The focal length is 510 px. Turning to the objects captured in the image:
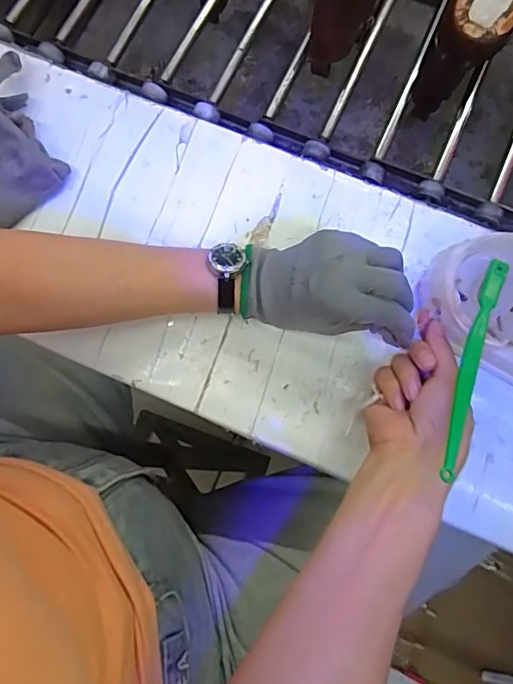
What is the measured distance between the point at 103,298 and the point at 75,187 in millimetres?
142

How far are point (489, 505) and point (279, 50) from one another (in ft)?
1.919

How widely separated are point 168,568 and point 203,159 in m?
0.324

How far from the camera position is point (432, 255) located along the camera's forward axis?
1.353 feet

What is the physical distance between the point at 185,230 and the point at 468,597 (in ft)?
2.587

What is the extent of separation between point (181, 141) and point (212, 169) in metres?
0.039

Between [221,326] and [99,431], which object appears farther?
[99,431]

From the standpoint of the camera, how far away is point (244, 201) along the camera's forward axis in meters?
0.426

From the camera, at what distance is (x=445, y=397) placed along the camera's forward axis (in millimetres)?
339

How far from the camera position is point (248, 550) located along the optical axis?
1.647ft

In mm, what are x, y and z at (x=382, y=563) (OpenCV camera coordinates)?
(69, 114, 295)

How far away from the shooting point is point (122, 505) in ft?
1.397

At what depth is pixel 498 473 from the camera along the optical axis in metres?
0.401

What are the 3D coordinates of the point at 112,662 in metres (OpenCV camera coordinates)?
(-0.081, 0.178, 0.345)

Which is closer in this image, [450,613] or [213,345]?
[213,345]

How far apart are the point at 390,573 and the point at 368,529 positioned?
24 mm

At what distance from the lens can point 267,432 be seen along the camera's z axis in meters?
0.415

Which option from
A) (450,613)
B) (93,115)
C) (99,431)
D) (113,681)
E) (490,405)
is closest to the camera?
(113,681)

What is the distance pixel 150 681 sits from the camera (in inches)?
14.88

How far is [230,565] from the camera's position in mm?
499

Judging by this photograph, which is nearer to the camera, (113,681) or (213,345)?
(113,681)

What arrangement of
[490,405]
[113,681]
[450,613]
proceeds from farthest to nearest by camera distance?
[450,613] → [490,405] → [113,681]

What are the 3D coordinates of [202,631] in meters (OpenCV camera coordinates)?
(-0.040, 0.223, 0.466)
